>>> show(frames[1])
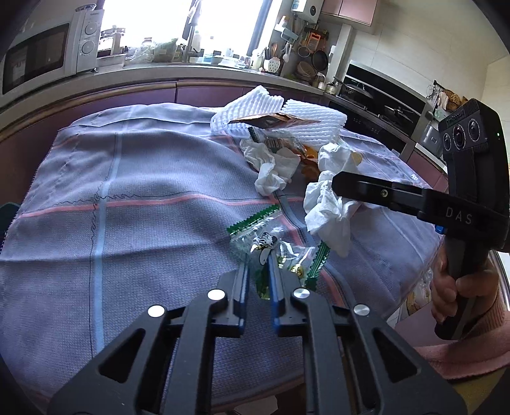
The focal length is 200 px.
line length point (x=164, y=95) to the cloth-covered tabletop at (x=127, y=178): 51.3 centimeters
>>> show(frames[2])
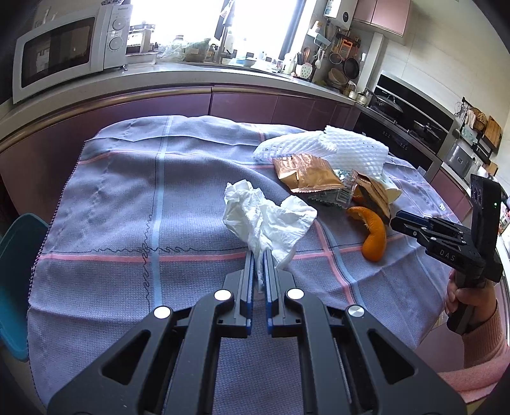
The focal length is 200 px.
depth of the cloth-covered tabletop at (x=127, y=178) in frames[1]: 16.0 centimeters
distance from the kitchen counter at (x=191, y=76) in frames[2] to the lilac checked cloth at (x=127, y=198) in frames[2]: 46.6 centimeters
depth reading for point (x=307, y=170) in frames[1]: 24.2 centimeters
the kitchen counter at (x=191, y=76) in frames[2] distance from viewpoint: 45.2 centimeters
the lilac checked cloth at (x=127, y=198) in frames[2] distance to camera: 16.7 centimeters
